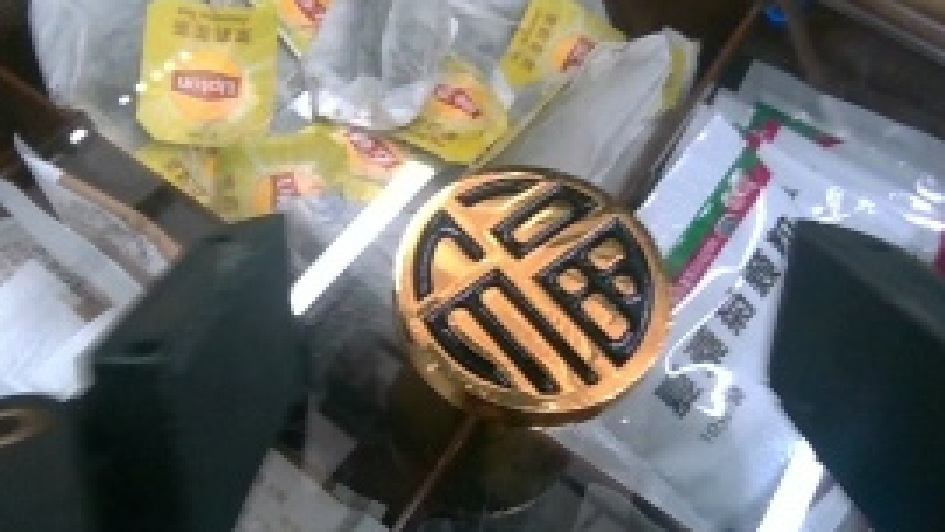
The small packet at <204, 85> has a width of 2.8 cm.
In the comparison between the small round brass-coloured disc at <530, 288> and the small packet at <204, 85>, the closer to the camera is the small round brass-coloured disc.
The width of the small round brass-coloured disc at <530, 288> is 3.2 cm.
